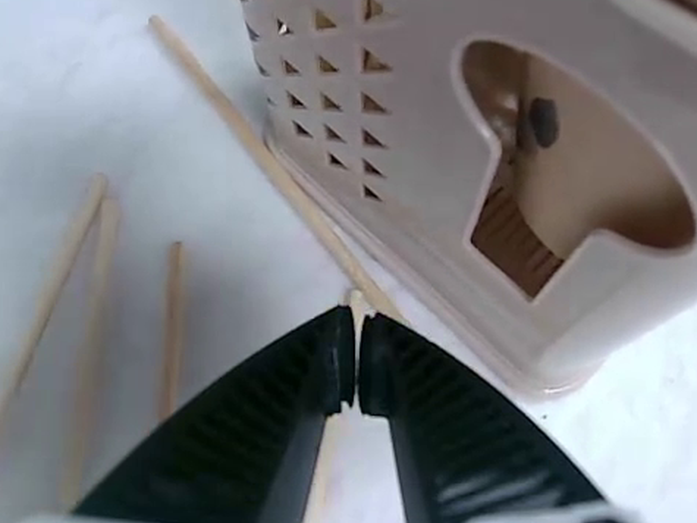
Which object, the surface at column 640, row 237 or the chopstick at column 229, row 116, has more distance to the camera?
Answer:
Out of the surface at column 640, row 237 and the chopstick at column 229, row 116, the one further from the camera is the chopstick at column 229, row 116.
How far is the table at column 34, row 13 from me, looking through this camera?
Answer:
From where the picture was taken, the table at column 34, row 13 is about 10.7 inches away.
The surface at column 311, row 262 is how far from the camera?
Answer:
Along the camera's viewing axis, the surface at column 311, row 262 is 8.9 inches out.
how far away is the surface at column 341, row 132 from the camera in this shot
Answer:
The surface at column 341, row 132 lies at roughly 7.0 inches from the camera.
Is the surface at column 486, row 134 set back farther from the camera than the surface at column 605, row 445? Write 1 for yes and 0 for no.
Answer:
0
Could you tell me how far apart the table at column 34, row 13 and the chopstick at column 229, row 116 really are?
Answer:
In the real scene, the table at column 34, row 13 and the chopstick at column 229, row 116 are separated by 3.8 inches, point to point.
